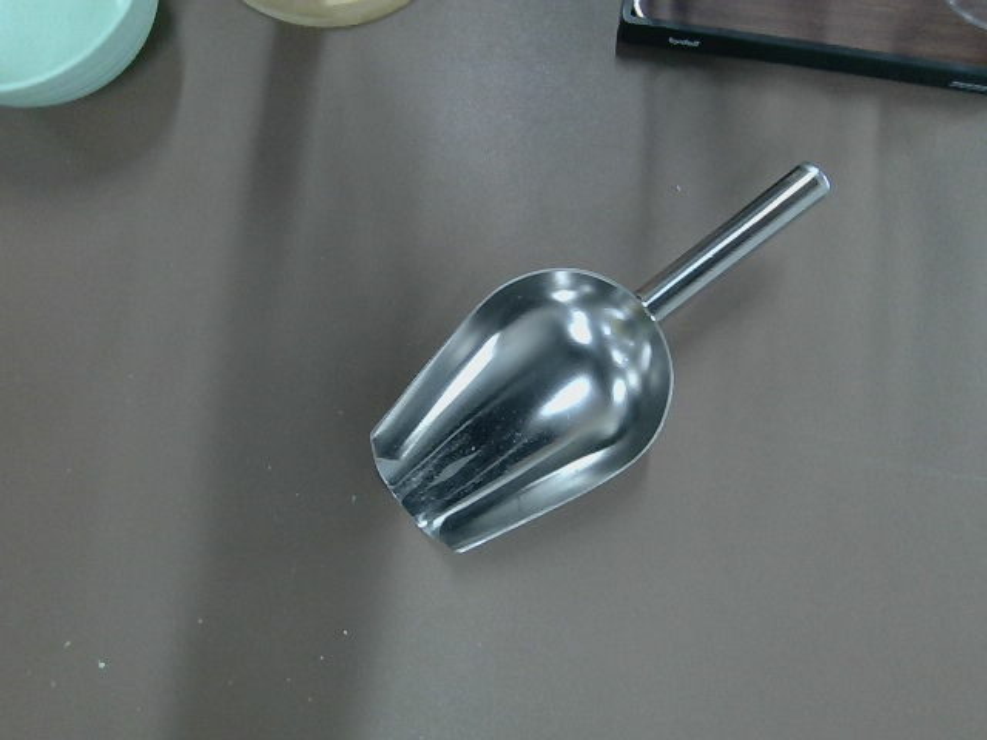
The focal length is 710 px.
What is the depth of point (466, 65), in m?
0.365
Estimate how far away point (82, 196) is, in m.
0.358
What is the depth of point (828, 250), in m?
0.358
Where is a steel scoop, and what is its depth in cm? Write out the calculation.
Pixel: (546, 393)
Endpoints: (543, 271), (669, 398)
Span in pixels = sqrt((669 - 543)**2 + (398 - 271)**2) = 179 px
Physical span ~ 7.8 cm
Depth = focal length * physical span / span in pixels = 710 * 7.8 / 179 = 30.9 cm
